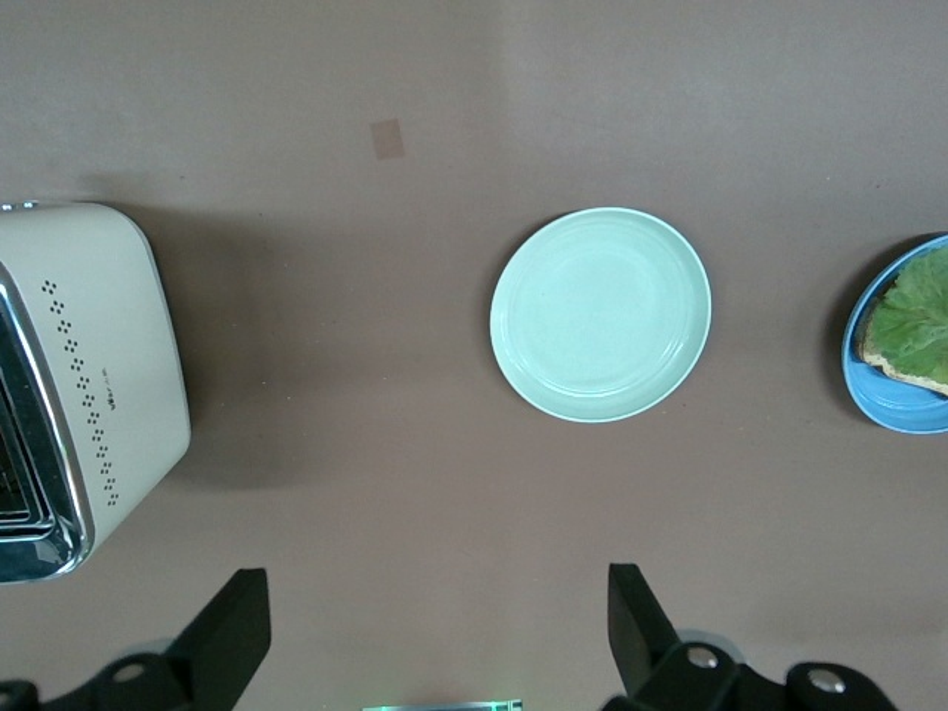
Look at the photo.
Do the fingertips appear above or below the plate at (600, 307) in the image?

below

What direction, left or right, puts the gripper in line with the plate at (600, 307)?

right

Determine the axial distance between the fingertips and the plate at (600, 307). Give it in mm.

371 mm

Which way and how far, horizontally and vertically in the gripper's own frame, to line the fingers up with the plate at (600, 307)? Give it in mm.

right by 121 mm, up by 80 mm

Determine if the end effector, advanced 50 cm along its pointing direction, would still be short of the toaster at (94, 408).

no

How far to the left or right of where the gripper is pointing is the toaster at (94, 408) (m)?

left by 0.258 m

